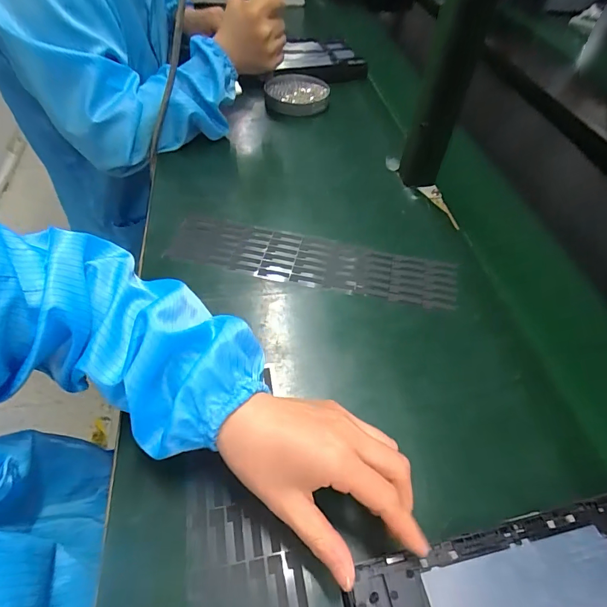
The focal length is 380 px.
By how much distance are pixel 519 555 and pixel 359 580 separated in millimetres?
109

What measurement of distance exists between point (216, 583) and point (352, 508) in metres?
0.116

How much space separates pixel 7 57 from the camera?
0.527 meters

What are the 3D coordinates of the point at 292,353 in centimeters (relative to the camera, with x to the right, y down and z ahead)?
(-1.0, 4.9, 37.3)

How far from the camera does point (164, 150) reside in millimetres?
570

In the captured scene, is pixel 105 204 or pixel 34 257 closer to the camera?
pixel 34 257

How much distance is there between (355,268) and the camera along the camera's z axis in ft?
1.452

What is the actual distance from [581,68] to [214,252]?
1.352 meters

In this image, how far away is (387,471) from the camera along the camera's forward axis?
0.243 meters

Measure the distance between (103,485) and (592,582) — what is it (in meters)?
0.413

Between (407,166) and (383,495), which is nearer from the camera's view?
(383,495)

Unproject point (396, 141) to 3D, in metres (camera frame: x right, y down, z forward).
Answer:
(0.138, -0.239, 0.569)

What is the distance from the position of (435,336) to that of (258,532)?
237 mm

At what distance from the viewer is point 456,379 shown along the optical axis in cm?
36.1

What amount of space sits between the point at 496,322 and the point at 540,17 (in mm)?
1254

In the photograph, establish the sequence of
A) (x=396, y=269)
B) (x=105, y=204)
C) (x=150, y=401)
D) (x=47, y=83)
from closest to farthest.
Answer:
(x=150, y=401) → (x=396, y=269) → (x=47, y=83) → (x=105, y=204)

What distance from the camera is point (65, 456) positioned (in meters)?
0.355

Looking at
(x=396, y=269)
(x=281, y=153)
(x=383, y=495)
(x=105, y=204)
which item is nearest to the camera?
(x=383, y=495)

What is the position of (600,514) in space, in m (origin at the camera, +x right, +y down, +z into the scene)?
(0.209, 0.149, 0.270)

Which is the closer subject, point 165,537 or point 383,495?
point 383,495

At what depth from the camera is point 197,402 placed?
25.2 centimetres

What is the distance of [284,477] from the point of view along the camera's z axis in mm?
232

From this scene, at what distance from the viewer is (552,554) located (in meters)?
0.257
